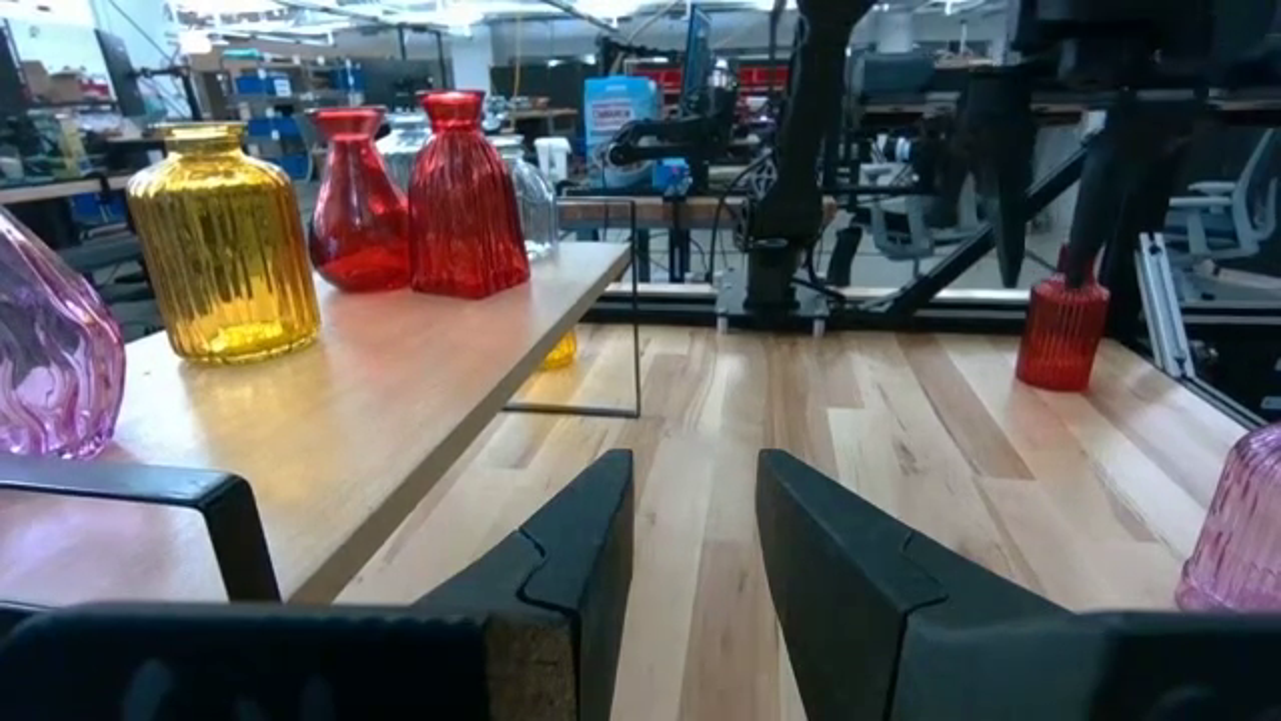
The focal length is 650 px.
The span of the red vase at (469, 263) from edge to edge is 5.7 cm.
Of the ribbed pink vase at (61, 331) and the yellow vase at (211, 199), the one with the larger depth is the yellow vase.
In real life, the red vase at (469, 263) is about 11.1 cm long.
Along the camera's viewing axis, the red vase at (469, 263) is 36.2 cm out.
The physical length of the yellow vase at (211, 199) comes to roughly 9.6 cm.
